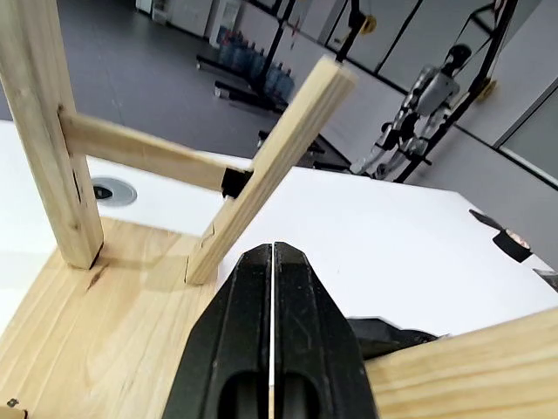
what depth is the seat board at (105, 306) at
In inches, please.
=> 8.0 in
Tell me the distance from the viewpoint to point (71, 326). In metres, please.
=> 0.184 m
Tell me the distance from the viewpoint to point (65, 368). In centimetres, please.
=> 16.5 cm
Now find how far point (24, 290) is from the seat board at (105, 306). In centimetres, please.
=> 7.1 cm
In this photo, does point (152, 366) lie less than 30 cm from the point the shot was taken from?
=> yes
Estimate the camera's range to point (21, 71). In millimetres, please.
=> 126 mm
